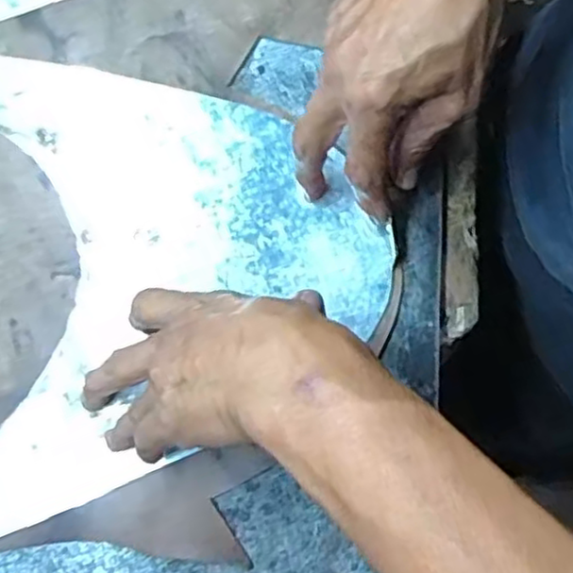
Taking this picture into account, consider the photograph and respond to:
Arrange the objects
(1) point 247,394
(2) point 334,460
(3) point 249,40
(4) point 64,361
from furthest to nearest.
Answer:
(3) point 249,40
(4) point 64,361
(1) point 247,394
(2) point 334,460

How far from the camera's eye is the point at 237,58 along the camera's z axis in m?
0.44

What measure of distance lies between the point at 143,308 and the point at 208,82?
163 millimetres

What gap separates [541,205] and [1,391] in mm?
319

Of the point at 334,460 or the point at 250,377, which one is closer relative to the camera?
the point at 334,460

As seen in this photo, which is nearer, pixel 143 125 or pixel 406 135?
pixel 406 135

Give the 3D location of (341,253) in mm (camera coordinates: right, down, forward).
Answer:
(32, -20, 413)

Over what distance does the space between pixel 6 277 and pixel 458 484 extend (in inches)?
11.91

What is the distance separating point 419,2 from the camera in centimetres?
31.1

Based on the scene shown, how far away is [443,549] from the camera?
217mm

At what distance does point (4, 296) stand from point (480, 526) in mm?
309

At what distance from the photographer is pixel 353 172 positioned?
0.35 m

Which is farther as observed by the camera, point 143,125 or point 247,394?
point 143,125

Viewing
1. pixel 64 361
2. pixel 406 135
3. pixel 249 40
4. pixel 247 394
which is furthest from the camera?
pixel 249 40

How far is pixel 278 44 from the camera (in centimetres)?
44.3

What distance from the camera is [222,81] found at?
440mm

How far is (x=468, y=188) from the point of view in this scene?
0.43 m

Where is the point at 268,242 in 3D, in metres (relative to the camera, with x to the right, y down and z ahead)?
(-0.011, -0.027, 0.417)

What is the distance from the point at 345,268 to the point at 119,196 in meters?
0.15

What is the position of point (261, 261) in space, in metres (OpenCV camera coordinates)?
(-0.015, -0.015, 0.415)

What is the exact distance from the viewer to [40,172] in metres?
0.43

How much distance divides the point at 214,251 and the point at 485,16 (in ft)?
0.65

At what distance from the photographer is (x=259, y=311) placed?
29.4 cm
